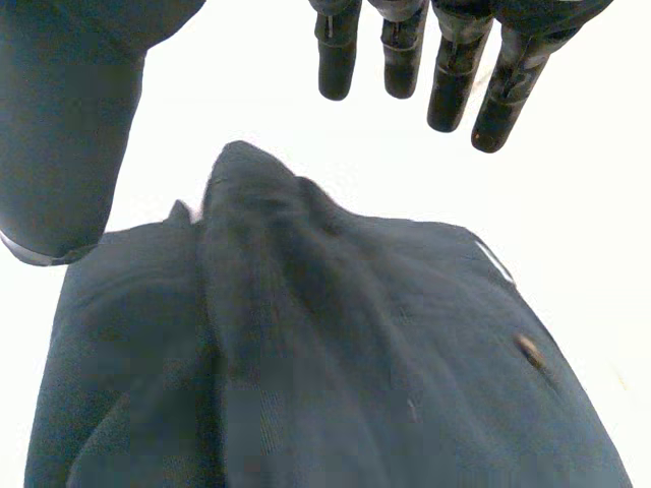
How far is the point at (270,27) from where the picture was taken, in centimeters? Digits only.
47.6

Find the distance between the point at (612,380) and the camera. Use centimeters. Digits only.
51.7

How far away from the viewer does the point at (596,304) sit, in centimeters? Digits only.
57.6

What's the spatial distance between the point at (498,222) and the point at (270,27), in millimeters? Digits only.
439

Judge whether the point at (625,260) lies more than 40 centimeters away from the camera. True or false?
true

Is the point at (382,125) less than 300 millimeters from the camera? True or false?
false

